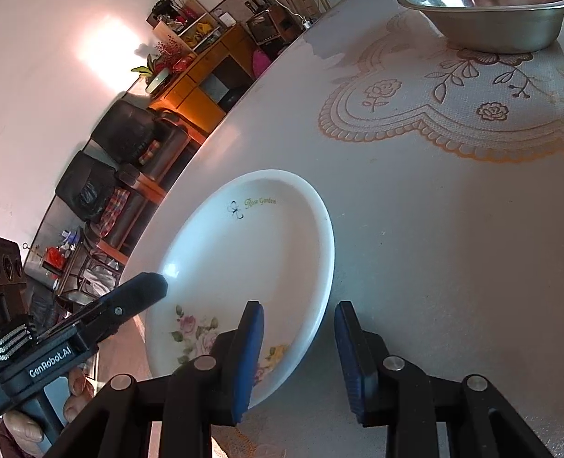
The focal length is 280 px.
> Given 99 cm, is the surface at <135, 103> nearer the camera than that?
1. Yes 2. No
2
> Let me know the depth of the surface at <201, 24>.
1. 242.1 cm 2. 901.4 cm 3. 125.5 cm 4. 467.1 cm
1
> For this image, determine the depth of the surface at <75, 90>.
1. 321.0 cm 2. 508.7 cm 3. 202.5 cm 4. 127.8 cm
3
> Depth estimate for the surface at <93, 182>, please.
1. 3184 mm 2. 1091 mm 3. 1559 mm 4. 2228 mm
4
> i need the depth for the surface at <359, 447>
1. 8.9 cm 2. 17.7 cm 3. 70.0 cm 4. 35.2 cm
1
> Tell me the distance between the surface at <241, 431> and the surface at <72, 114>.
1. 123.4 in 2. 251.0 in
1
